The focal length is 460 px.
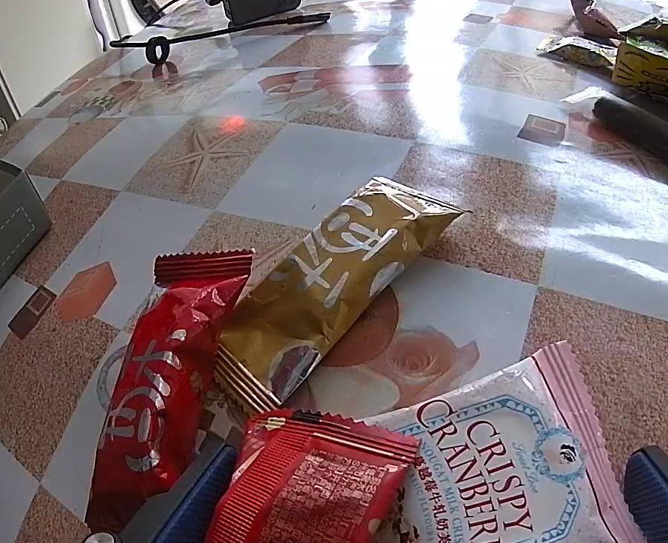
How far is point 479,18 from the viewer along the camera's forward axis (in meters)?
0.307

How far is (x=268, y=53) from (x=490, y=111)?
17.2 centimetres

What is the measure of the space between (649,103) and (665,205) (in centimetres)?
9.8

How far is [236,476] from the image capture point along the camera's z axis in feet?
0.305

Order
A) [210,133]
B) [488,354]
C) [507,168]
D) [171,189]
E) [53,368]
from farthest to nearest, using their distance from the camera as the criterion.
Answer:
[210,133]
[171,189]
[507,168]
[53,368]
[488,354]

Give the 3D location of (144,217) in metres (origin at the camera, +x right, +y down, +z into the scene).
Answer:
(-0.087, -0.025, 0.196)

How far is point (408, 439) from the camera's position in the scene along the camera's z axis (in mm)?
93

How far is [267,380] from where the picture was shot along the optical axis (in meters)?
0.124

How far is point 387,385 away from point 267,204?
9.5 centimetres

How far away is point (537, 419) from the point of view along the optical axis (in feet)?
0.298

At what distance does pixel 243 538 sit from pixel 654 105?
281mm

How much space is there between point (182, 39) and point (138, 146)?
13.8 cm

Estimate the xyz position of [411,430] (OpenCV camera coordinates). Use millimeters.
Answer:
(16, 35, 96)

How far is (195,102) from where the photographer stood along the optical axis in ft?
0.865

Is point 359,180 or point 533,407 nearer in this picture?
point 533,407

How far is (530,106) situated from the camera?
20.8 cm

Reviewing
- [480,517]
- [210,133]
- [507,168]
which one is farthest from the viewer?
[210,133]

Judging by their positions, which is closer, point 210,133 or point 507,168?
point 507,168

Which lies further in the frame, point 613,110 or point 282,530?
point 613,110

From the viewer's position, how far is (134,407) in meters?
0.108

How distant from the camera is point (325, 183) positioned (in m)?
0.187

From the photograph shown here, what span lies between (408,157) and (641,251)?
102 millimetres

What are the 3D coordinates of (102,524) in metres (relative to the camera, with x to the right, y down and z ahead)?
(-0.067, 0.065, 0.099)
